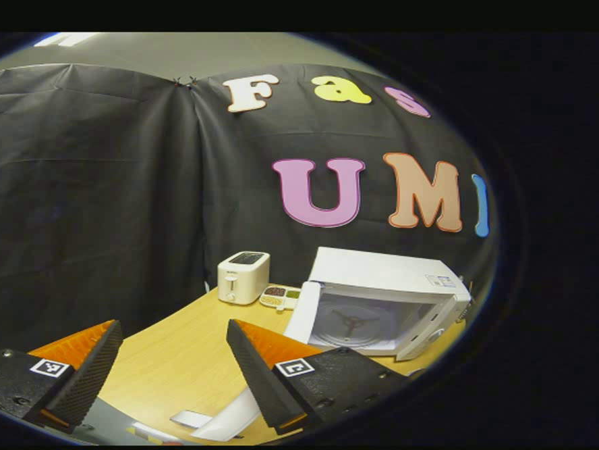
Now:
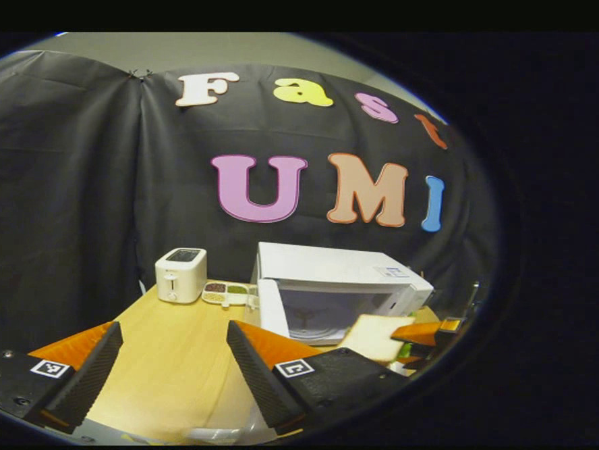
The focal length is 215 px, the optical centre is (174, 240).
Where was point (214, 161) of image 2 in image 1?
[275, 165]
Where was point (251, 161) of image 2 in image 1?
[311, 164]
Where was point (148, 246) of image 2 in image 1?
[216, 249]
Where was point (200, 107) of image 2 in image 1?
[251, 112]
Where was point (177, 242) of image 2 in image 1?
[244, 245]
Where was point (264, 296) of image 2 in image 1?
[301, 299]
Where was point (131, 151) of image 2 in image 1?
[196, 158]
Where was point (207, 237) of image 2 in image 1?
[273, 242]
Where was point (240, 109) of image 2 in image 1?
[289, 111]
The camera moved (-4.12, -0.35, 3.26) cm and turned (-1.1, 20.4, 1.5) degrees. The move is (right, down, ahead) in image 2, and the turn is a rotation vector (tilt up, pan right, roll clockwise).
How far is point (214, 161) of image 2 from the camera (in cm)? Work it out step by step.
In image 1: (275, 165)
Lens distortion: too large to triangulate
Depth ≈ 68.7 cm
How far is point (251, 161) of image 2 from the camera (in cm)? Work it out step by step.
In image 1: (311, 164)
Lens distortion: too large to triangulate
Depth ≈ 63.5 cm
